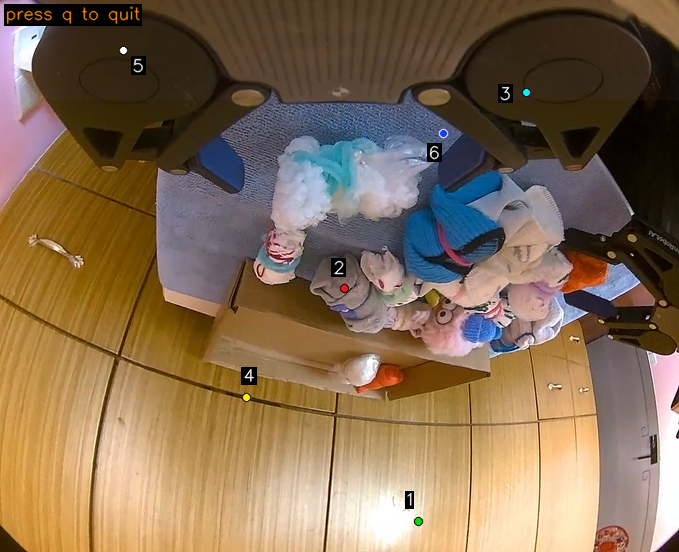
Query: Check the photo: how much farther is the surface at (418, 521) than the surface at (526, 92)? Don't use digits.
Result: Three hundred forty-seven millimetres.
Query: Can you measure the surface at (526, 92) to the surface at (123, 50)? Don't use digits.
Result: Seventy-seven millimetres.
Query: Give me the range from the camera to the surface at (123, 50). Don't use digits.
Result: Thirty-seven millimetres.
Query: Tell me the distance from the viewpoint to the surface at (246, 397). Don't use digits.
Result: Three hundred ninety-four millimetres.
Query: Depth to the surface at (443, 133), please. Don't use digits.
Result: One hundred forty-one millimetres.
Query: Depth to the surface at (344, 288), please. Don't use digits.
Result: Two hundred three millimetres.
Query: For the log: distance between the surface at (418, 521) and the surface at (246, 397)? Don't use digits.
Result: Three hundred seventy-seven millimetres.
